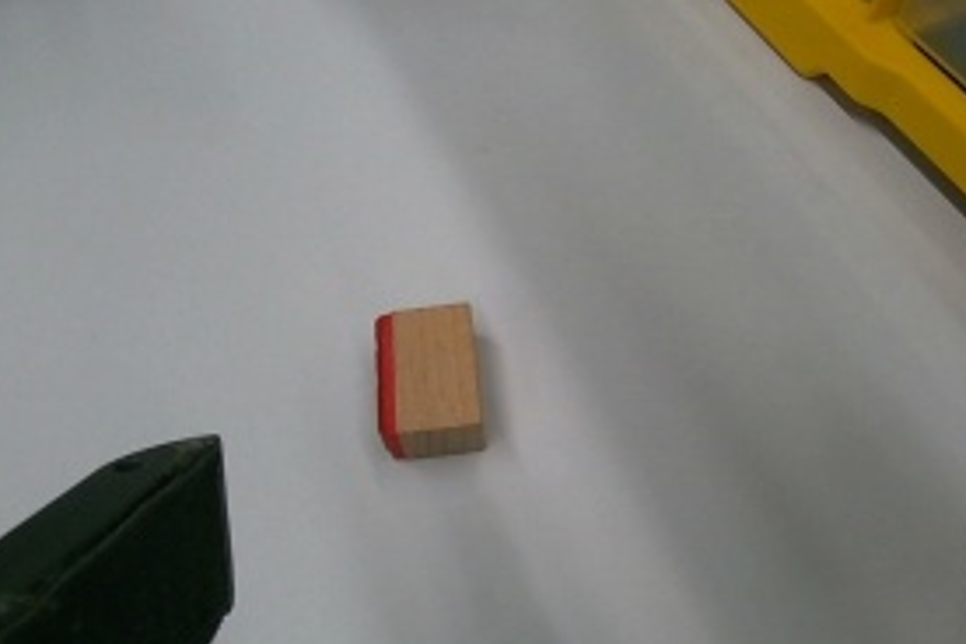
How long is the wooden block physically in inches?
1.4

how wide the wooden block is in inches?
0.9

